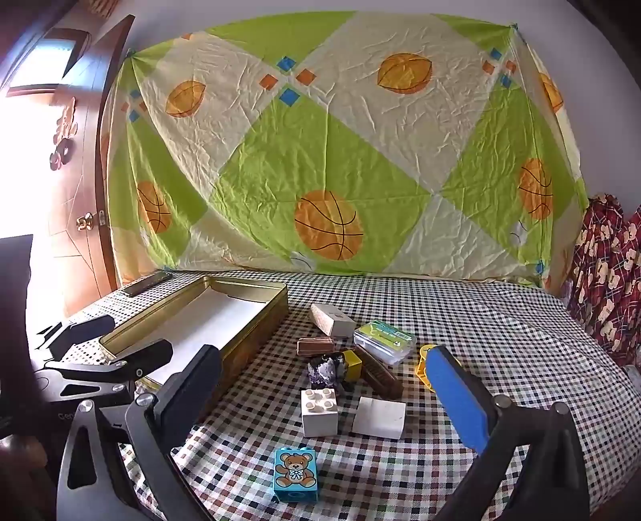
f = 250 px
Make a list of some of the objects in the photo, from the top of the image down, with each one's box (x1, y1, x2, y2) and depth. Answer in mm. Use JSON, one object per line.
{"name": "basketball print sheet", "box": [107, 12, 587, 293], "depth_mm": 468}
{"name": "gold metal tray", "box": [99, 275, 288, 410], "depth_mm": 278}
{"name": "white rectangular block", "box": [310, 303, 356, 337], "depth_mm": 335}
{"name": "clear plastic box", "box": [354, 320, 417, 366], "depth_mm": 296}
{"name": "yellow plastic toy", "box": [415, 344, 461, 392], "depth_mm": 268}
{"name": "brown wooden brush", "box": [352, 345, 403, 400], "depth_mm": 249}
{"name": "yellow block", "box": [343, 350, 362, 382], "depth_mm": 268}
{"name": "white toy brick", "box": [301, 388, 339, 438], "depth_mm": 184}
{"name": "white rectangular block", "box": [351, 397, 406, 440], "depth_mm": 193}
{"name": "blue teddy bear block", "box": [273, 447, 318, 502], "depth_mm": 133}

